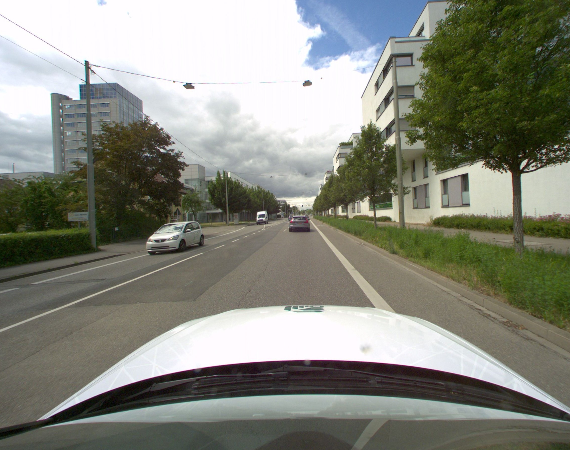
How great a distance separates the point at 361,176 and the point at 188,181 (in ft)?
245

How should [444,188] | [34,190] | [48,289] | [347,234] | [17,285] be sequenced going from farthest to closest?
1. [34,190]
2. [444,188]
3. [347,234]
4. [17,285]
5. [48,289]

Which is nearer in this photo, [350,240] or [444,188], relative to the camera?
[350,240]

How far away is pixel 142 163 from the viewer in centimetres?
1922

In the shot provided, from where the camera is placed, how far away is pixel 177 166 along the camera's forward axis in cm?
2224

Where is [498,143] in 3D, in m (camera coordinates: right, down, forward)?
(4.59, -1.71, 4.80)

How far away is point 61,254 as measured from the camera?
12034 millimetres

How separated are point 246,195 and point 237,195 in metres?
7.94

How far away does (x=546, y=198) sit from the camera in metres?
10.7

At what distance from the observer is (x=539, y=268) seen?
3.78 metres

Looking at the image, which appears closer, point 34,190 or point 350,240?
point 350,240

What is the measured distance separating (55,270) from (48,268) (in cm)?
20

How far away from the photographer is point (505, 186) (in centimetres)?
1301

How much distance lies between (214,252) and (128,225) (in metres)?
14.0

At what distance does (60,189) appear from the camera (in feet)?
83.0

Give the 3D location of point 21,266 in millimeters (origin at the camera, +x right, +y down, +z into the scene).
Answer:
(-9931, 1536, 9922)

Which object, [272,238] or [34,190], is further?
[34,190]

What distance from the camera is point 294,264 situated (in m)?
7.44

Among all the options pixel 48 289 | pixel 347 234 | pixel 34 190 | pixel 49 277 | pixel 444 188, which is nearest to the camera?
pixel 48 289

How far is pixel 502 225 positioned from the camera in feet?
38.4

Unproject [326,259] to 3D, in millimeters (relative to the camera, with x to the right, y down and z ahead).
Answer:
(1411, 1141, 8102)

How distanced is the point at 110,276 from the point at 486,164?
1032 centimetres

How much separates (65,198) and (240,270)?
27.2 m
